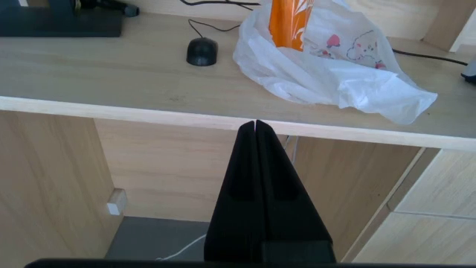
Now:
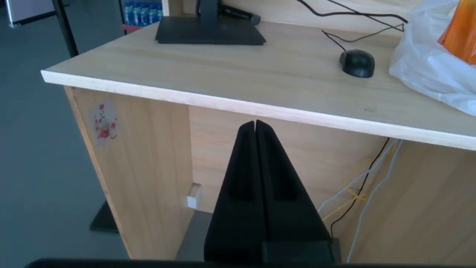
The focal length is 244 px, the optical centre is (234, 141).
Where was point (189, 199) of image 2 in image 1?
[109, 205]
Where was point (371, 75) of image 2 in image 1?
[213, 63]
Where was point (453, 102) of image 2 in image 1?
[267, 85]
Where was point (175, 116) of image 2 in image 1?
[67, 119]
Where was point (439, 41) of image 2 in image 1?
[268, 26]
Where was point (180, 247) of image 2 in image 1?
[105, 257]
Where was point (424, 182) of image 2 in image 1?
[315, 167]
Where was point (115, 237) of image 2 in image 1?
hidden
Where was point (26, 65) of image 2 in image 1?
out of view
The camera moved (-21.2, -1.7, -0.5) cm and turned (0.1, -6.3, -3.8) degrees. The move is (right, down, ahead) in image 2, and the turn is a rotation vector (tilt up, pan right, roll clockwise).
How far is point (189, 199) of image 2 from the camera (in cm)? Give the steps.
Same point in image 1: (109, 205)
Lens distortion: small
Corrected for the turn = (109, 205) rotated by (-0.1, 6.3, 3.8) degrees = (137, 195)
Shift in x = 137 - 189 = -52 px
Pixels from centre = 137 - 234 = -97 px
Depth = (focal length * move right - pixels from centre * move ahead) / shift = (244 * (-21.2) - (-97) * (-0.5)) / (-52) = (-5172.8 - 48.5) / (-52) = -5221.3 / (-52) = 100.4 cm
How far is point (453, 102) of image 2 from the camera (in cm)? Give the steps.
Same point in image 1: (267, 85)
Lens distortion: too large to triangulate
Depth by eye ~ 32.0 cm
